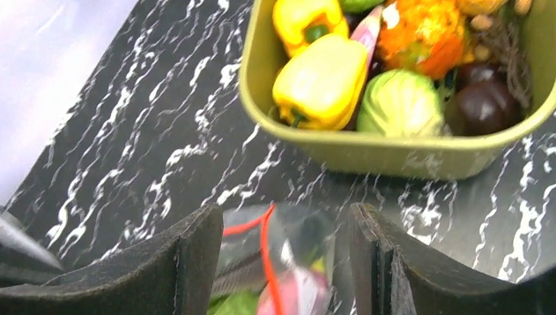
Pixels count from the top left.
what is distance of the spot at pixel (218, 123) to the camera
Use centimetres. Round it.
~57 cm
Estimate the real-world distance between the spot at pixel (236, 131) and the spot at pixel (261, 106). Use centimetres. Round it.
~19 cm
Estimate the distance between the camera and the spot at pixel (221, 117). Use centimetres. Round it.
~57 cm
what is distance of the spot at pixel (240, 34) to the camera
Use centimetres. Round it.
~61 cm
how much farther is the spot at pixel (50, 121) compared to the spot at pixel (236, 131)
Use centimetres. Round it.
~13 cm
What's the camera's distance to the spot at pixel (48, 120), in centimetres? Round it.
~69 cm
